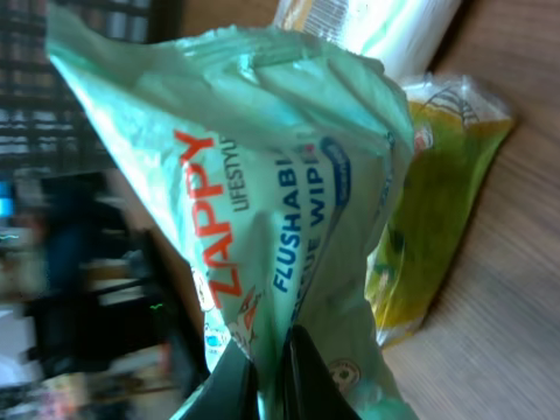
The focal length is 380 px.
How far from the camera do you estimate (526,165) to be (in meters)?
0.166

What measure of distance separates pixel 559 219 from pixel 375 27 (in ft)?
0.377

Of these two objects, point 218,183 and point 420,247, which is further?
point 420,247

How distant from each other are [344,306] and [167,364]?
15.78 inches

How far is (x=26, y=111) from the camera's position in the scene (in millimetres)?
394

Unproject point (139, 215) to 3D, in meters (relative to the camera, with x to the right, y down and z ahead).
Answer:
(-0.224, 0.008, 0.596)

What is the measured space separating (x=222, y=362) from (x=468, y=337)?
165mm

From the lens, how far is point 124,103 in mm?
81

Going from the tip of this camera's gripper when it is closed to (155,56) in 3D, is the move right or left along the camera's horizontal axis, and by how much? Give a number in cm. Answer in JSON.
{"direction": "left", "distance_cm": 2.9}

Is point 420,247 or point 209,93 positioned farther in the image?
point 420,247

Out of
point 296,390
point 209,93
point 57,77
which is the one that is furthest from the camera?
point 57,77

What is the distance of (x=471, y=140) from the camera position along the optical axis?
0.160 m

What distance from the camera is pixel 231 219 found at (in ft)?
0.244

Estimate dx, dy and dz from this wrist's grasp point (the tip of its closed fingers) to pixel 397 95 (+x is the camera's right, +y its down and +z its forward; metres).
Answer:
(0.034, -0.065, 0.006)

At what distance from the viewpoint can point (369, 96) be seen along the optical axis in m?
0.100

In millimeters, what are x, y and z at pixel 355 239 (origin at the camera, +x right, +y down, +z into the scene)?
(18, 7, 94)

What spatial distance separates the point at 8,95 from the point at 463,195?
0.428 metres

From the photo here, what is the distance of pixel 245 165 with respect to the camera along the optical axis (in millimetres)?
75

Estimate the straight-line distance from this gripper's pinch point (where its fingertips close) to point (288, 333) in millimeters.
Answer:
14

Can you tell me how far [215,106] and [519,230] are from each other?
15.1cm

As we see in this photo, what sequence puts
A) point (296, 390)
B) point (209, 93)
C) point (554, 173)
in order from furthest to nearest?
point (554, 173) > point (209, 93) > point (296, 390)

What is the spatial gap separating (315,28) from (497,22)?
91mm

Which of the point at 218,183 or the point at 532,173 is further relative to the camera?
the point at 532,173

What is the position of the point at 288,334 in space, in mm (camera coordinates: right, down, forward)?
(2, 27, 84)

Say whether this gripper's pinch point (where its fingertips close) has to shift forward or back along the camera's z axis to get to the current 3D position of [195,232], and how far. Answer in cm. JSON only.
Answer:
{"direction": "back", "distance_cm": 2.0}

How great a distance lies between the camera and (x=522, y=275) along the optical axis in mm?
171

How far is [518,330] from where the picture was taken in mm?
174
